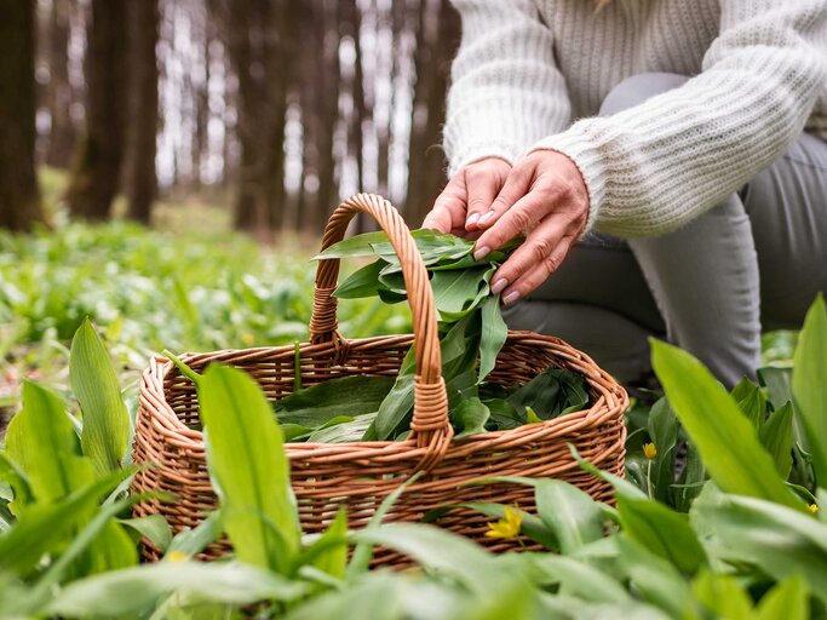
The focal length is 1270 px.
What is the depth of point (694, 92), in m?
1.22
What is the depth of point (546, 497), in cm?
94.9
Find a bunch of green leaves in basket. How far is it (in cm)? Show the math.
Pixel: (457, 349)
Endpoints: (275, 405), (583, 378)
Span in pixels = √((583 − 275)² + (405 − 378)²) = 309 px
True span ≈ 27.2 cm
Depth = focal length × true span / span in pixels = 1270 × 27.2 / 309 = 111.8 cm
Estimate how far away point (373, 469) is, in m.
0.94
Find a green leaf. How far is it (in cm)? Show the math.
Pixel: (250, 469)
Endpoints: (218, 365), (279, 570)
Span in pixels = √((279 − 218)² + (570 − 365)²) = 214 px
True span ≈ 14.8 cm
Depth = focal length × true span / span in pixels = 1270 × 14.8 / 214 = 87.8 cm
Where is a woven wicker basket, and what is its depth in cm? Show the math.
Pixel: (380, 459)
Endpoints: (137, 423), (620, 415)
Span in pixels = √((620 − 137)² + (423 − 415)²) = 483 px
True span ≈ 37.2 cm
Depth = focal length × true span / span in pixels = 1270 × 37.2 / 483 = 97.8 cm
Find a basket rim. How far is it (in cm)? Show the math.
Pixel: (382, 447)
Endpoints: (142, 403), (625, 403)
Span in pixels = 625 − 142 = 483 px
True span ≈ 37.6 cm
Depth = focal length × true span / span in pixels = 1270 × 37.6 / 483 = 98.9 cm
